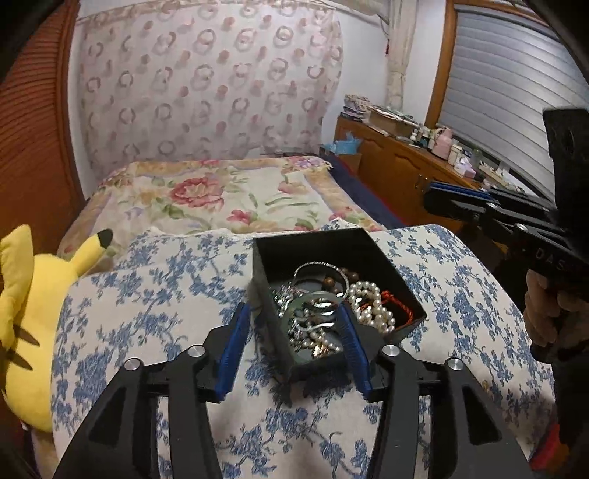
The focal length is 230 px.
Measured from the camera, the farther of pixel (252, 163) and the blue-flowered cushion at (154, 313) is pixel (252, 163).
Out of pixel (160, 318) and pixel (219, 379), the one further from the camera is pixel (160, 318).
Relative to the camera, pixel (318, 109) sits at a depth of 179.0 centimetres.
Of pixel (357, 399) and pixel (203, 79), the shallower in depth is pixel (357, 399).
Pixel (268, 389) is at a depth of 16.3 centimetres.
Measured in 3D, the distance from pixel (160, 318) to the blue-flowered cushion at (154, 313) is 1.0 centimetres.
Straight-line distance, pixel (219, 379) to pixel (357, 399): 15.2 centimetres.
